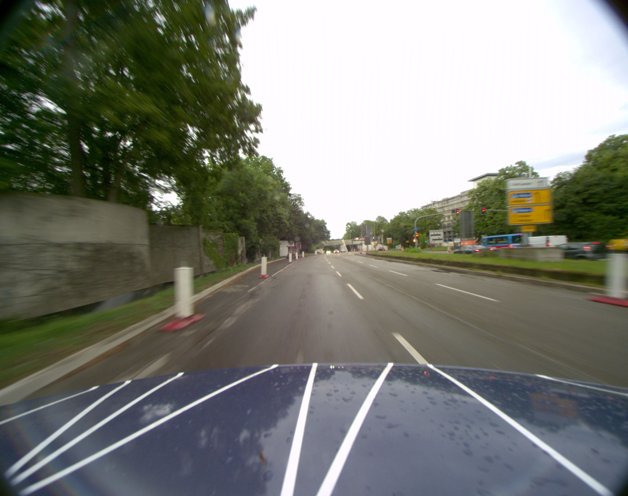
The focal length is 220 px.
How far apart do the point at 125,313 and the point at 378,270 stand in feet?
48.4

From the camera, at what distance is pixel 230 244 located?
2451 cm

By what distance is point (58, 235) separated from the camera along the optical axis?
6901mm

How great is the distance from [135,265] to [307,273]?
984cm

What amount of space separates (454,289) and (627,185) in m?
33.2

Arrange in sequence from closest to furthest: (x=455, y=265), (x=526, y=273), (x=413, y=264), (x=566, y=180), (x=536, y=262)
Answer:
(x=526, y=273), (x=536, y=262), (x=455, y=265), (x=413, y=264), (x=566, y=180)

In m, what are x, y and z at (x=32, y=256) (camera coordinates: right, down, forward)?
(-8.19, 0.24, 6.56)

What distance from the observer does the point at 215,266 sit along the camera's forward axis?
64.9 ft

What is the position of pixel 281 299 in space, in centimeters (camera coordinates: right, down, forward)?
(-114, 178, 773)

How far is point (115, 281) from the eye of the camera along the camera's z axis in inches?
319

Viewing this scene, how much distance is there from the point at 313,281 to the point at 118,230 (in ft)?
27.7

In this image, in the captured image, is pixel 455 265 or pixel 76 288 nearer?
pixel 76 288

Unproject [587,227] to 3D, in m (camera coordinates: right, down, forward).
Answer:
(31.64, -2.39, 25.70)

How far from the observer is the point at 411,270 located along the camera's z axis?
16.0 metres

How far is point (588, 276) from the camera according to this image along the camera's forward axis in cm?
750

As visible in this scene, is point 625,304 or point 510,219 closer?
point 625,304

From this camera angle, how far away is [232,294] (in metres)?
8.89

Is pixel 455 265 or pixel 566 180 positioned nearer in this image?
pixel 455 265

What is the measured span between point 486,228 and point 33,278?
63.9m

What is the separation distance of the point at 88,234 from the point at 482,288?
14.3 m

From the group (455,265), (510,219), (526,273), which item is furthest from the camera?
(455,265)

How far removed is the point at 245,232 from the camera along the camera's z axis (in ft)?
105

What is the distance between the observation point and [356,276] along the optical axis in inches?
551
